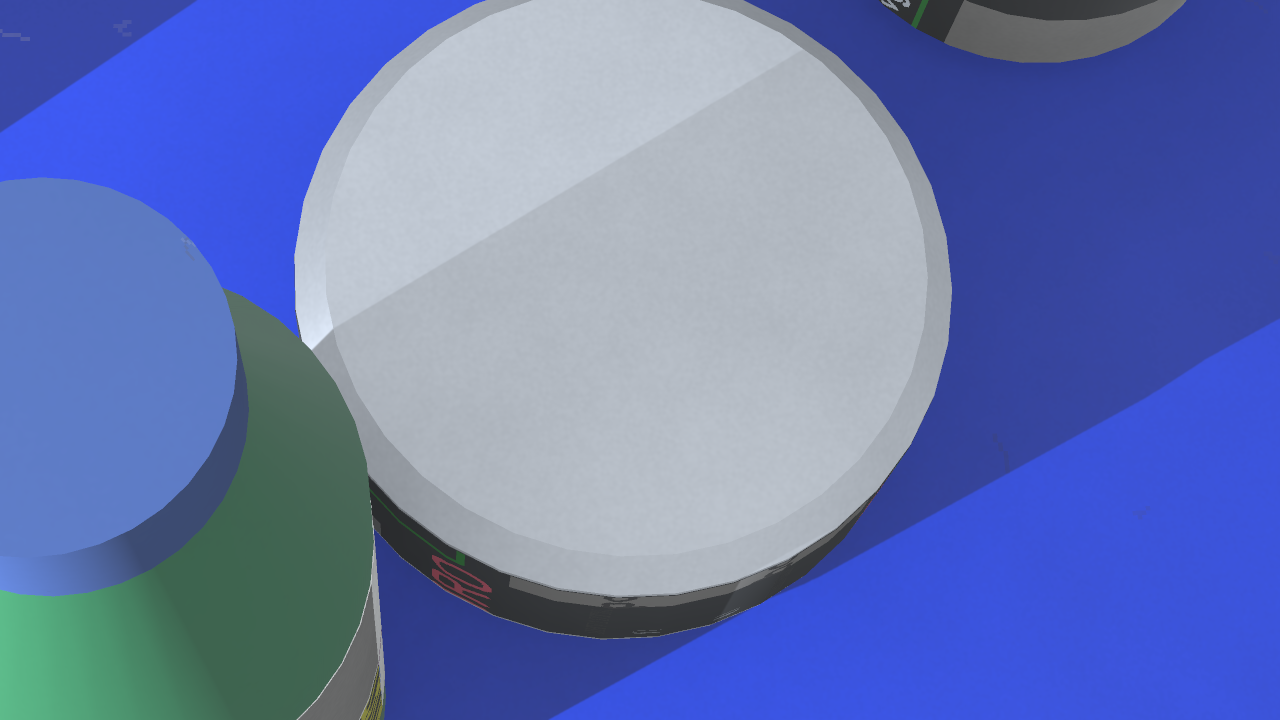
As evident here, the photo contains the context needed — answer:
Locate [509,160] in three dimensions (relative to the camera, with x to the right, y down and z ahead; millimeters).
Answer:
(-17, -26, 306)

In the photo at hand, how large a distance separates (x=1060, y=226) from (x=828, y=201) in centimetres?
5.5

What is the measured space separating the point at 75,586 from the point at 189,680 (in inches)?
0.96

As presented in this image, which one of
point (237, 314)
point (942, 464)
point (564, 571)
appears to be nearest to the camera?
point (237, 314)

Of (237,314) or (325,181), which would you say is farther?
(325,181)

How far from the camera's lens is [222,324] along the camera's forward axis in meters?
0.181

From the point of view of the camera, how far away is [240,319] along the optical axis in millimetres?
214

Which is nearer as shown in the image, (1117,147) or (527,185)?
(527,185)

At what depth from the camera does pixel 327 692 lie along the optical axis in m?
0.234

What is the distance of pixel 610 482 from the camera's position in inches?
11.57

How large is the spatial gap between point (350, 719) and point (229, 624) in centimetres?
6.1

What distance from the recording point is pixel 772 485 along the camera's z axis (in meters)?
0.296

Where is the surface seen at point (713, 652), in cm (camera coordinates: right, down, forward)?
(1.0, 4.0, 32.4)

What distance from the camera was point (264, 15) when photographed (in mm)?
348

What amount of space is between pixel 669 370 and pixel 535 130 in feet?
0.120

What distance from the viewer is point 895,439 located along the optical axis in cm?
30.1

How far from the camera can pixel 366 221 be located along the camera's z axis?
0.990ft

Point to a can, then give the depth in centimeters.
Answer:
(622,306), 30.1 centimeters
